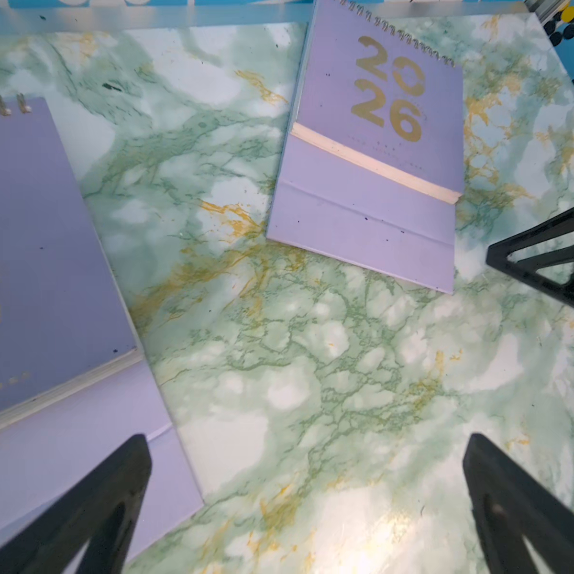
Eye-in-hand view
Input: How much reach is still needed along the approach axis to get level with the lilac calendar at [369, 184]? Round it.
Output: 19 centimeters.
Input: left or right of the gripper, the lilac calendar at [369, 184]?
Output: Right.
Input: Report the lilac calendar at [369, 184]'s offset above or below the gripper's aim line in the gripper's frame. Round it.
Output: 3 centimeters up.
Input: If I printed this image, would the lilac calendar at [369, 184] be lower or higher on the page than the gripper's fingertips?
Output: Higher.
